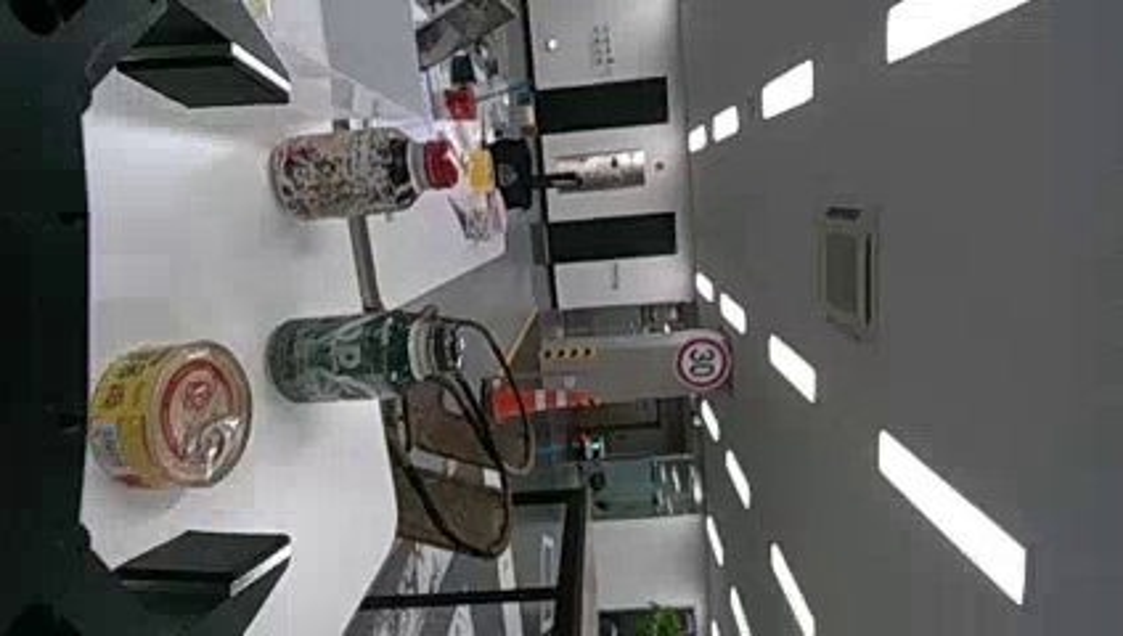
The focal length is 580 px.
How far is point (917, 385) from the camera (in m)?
2.98
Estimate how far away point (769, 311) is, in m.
5.14
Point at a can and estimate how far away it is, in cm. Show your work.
Location: (173, 401)
Opposite edges: (169, 345), (169, 486)
Apparent span = 486 - 345 = 141 px
Actual span ~ 6.8 cm
Distance from the camera = focal length * actual span / apparent span = 580 * 6.8 / 141 = 28.0 cm
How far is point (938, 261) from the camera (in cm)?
274.5
